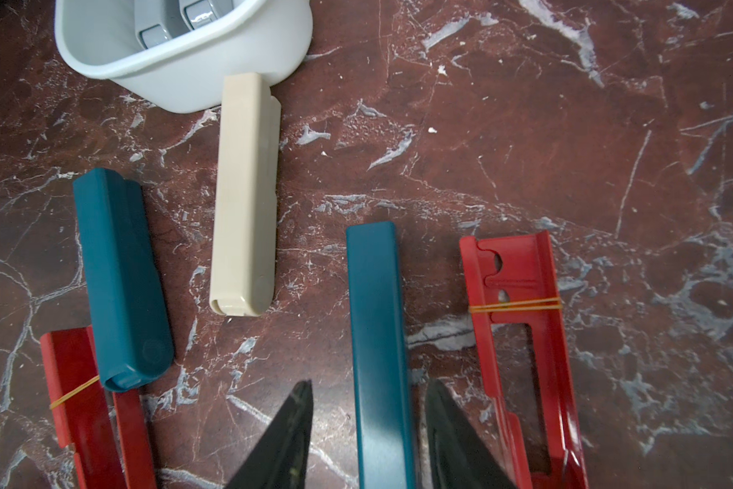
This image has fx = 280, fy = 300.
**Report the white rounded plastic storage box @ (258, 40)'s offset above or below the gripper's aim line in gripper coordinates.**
Up by 0.111 meters

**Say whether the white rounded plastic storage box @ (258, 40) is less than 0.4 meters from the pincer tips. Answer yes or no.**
Yes

